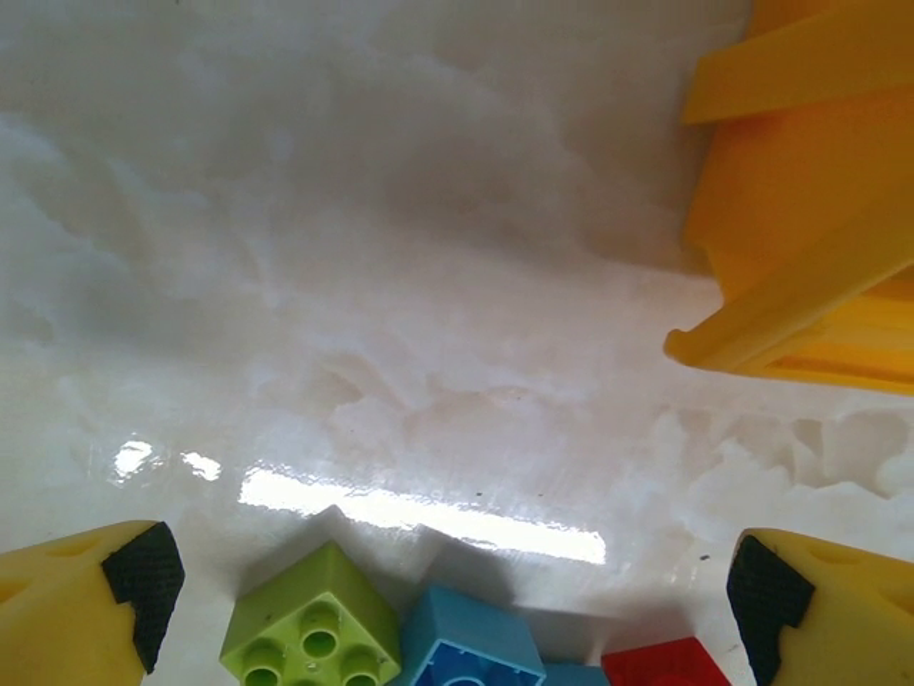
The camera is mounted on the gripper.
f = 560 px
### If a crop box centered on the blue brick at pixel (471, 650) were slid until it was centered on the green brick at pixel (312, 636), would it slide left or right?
left

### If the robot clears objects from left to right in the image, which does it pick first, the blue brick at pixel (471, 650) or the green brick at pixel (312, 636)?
the green brick

